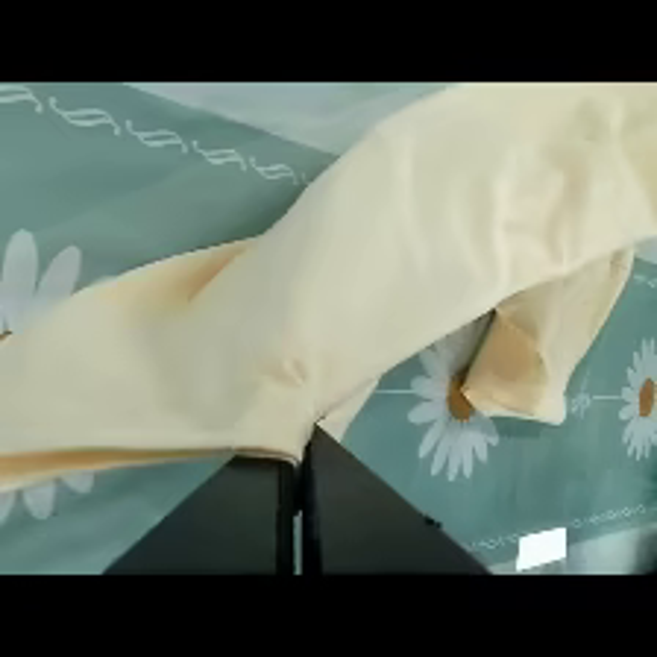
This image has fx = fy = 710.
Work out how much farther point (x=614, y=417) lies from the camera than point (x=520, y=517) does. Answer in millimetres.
100 mm

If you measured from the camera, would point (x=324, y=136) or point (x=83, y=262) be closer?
point (x=83, y=262)

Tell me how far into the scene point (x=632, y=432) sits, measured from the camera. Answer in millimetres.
685 mm

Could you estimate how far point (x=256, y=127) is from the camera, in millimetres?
360 mm

